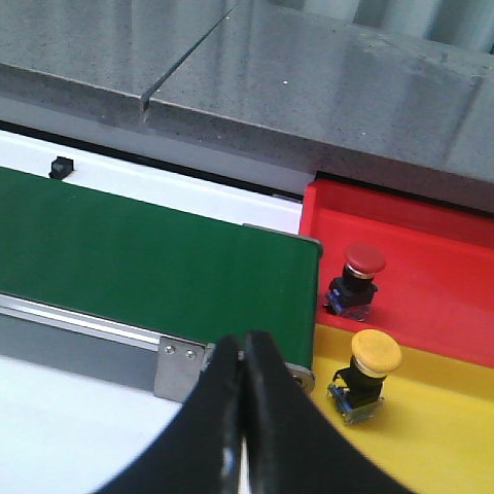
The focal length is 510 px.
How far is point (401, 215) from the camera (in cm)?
63.3
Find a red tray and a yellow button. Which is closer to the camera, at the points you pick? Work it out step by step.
Red tray: pixel (475, 288), depth ≈ 57.1 cm
Yellow button: pixel (375, 350), depth ≈ 37.2 cm
Compare the depths: 37.2 < 57.1
Answer: yellow button
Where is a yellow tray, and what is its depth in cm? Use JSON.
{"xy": [460, 426], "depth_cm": 42.3}
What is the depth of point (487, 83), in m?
0.882
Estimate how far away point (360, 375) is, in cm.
37.8
